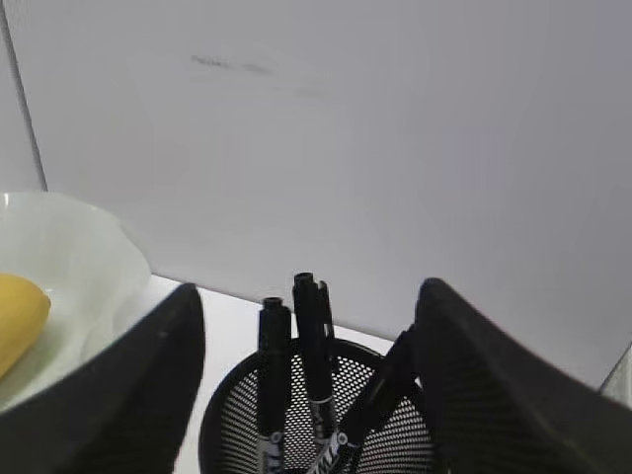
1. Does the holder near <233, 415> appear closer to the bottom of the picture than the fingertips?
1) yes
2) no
1
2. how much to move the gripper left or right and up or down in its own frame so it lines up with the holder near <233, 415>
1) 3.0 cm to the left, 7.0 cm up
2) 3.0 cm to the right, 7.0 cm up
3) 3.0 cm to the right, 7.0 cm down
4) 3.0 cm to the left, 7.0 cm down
4
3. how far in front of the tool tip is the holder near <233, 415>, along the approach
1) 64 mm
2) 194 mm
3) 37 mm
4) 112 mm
3
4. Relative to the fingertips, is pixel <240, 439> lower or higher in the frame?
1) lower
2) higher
1
